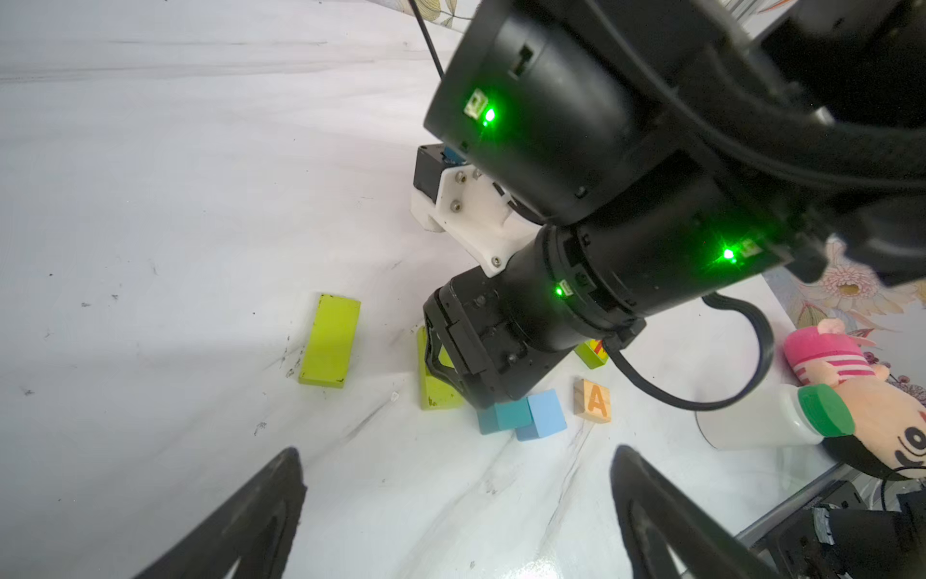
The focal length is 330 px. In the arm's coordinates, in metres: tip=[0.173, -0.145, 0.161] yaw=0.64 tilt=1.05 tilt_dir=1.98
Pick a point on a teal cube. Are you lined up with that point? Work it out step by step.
Teal cube: pixel (503, 417)
Going straight down, the gripper lands at: (366, 482)
Gap right in the picture: about 0.089 m
Gap up in the picture: about 0.040 m
Picture right, in the arm's axes = (cos(yaw), sin(yaw)) = (cos(0.64), sin(0.64)) = (0.802, 0.597)
Picture up, in the arm's axes = (-sin(yaw), cos(yaw)) = (-0.597, 0.802)
Move = gap right * picture right + gap up * picture up = 0.089 * (0.802, 0.597) + 0.040 * (-0.597, 0.802) = (0.047, 0.085) m
New position = tip + move = (0.173, -0.145) + (0.047, 0.085) = (0.220, -0.060) m
Distance to move = sqrt(0.047^2 + 0.085^2) = 0.097 m
Lined up (within 0.02 m)? 0.097 >= 0.02, so no
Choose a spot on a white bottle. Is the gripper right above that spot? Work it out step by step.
White bottle: pixel (786, 415)
Going straight down, the gripper lands at: (366, 482)
Gap right in the picture: about 0.348 m
Gap up in the picture: about 0.047 m
Picture right, in the arm's axes = (cos(yaw), sin(yaw)) = (cos(0.64), sin(0.64)) = (0.802, 0.597)
Picture up, in the arm's axes = (-sin(yaw), cos(yaw)) = (-0.597, 0.802)
Move = gap right * picture right + gap up * picture up = 0.348 * (0.802, 0.597) + 0.047 * (-0.597, 0.802) = (0.251, 0.245) m
New position = tip + move = (0.173, -0.145) + (0.251, 0.245) = (0.424, 0.100) m
Distance to move = sqrt(0.251^2 + 0.245^2) = 0.351 m
Lined up (within 0.02 m)? 0.351 >= 0.02, so no
